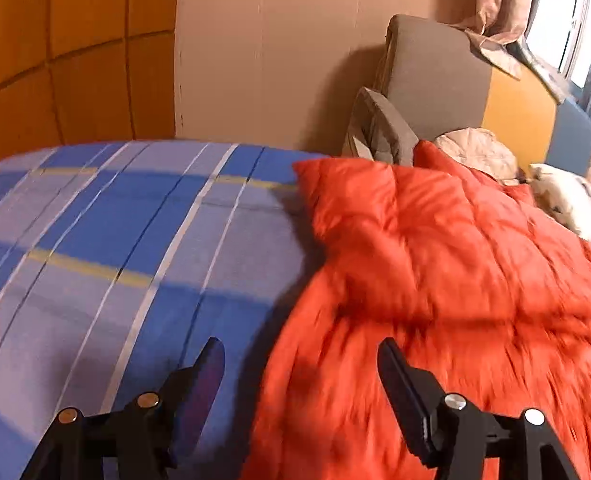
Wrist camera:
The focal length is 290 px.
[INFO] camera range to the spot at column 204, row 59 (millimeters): 1175
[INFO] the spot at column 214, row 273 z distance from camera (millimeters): 228
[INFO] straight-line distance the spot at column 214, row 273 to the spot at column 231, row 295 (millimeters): 27
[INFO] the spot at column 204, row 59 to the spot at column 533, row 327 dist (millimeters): 1513
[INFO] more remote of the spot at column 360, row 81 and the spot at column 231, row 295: spot at column 360, row 81
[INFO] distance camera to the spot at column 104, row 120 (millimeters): 827
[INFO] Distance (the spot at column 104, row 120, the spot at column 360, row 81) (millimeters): 1061
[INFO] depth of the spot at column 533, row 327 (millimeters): 176
